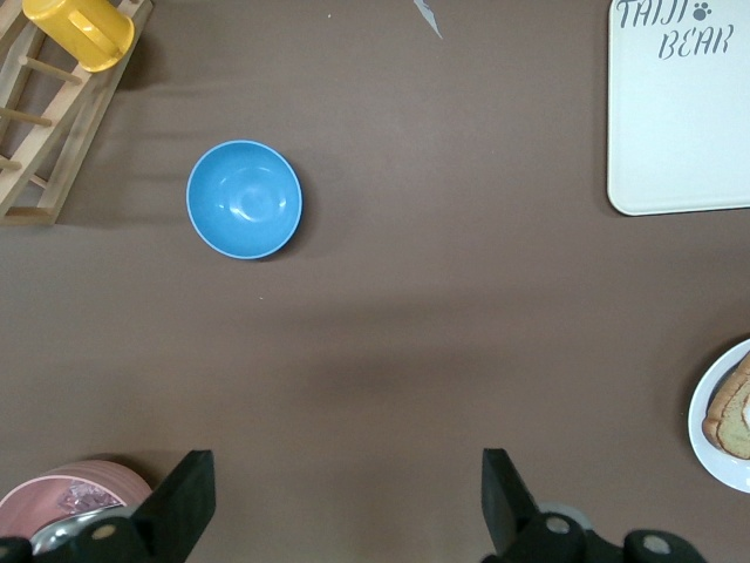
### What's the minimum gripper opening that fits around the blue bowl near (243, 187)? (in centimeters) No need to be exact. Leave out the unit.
13

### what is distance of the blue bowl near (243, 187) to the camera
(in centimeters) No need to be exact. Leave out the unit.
55

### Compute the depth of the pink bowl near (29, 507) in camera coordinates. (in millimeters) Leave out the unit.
598

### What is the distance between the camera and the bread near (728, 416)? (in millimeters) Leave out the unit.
562

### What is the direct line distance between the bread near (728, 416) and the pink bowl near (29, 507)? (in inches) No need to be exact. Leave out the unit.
36

